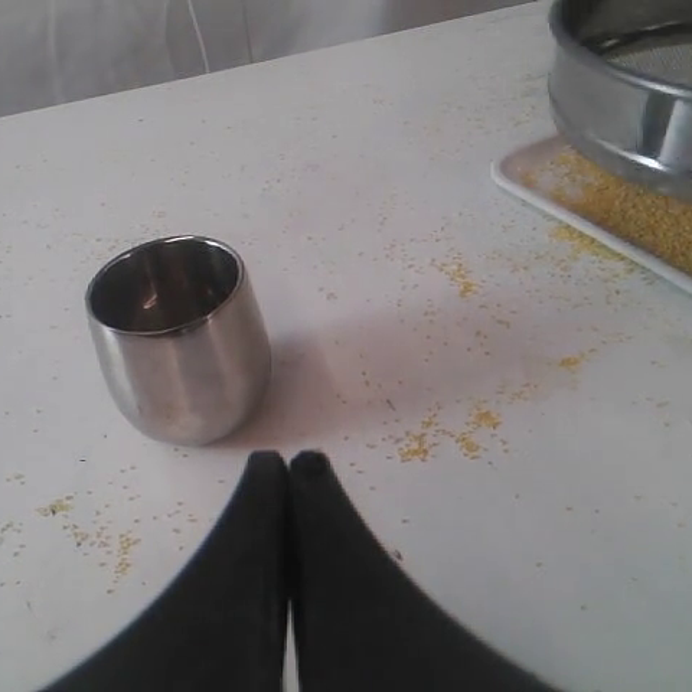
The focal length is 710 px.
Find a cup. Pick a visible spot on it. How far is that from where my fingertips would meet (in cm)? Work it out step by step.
Where the fingertips would meet: pixel (287, 503), depth ≈ 12.0 cm
Cup: pixel (179, 346), depth ≈ 27.1 cm
Ahead = object depth - fingertip depth = 27.1 - 12.0 = 15.1 cm
Right of the fingertips ≈ -3.9 cm
Down from the fingertips ≈ -2.0 cm
Total distance = √(ahead² + right² + down²) = √(15.1² + (-3.9)² + (-2.0)²) = 15.7 cm
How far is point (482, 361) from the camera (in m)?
0.337
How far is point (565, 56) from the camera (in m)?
0.364
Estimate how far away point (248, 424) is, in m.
0.325
